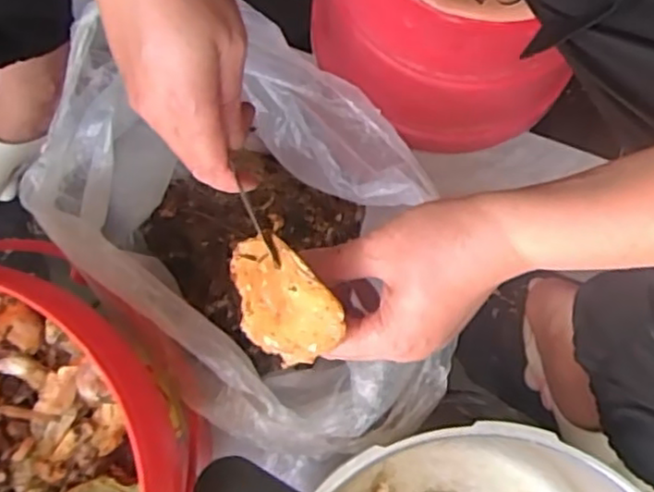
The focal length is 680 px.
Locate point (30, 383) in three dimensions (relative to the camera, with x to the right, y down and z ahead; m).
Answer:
(-0.229, 0.106, 0.525)

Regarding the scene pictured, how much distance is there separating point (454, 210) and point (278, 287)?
9.9 centimetres

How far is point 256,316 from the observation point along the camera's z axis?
1.228ft

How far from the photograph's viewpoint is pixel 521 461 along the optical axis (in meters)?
0.706

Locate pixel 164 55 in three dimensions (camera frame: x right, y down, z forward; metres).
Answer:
(-0.079, -0.093, 0.327)

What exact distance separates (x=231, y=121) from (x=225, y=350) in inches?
7.54

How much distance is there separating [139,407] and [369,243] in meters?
0.192

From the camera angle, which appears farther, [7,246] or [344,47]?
[344,47]

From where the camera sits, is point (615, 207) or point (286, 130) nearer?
point (615, 207)

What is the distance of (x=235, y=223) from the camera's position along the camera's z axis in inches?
27.06

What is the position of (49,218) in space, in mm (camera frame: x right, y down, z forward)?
(-228, -23, 550)

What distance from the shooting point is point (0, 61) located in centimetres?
58.4

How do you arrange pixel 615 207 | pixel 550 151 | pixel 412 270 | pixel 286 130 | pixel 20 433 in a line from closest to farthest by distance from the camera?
pixel 615 207 → pixel 412 270 → pixel 20 433 → pixel 286 130 → pixel 550 151

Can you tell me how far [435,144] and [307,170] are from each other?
0.184 m

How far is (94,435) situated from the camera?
51.1 centimetres

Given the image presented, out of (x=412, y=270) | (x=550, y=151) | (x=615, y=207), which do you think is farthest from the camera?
(x=550, y=151)

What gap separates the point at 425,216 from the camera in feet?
1.115

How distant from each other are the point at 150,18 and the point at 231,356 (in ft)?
0.833

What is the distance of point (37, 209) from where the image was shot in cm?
53.8

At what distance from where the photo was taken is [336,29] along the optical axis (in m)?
0.675

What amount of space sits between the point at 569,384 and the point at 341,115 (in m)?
0.337

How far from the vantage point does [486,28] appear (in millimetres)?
556

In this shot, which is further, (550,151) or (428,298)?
(550,151)
